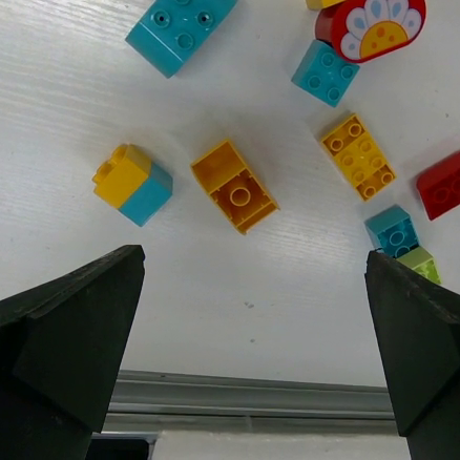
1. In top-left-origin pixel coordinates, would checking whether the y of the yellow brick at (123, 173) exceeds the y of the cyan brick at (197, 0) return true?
yes
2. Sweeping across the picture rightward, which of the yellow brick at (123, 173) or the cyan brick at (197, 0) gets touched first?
the yellow brick
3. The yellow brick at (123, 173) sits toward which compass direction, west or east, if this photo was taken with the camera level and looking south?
east
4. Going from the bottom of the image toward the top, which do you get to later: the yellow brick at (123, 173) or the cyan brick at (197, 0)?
the cyan brick
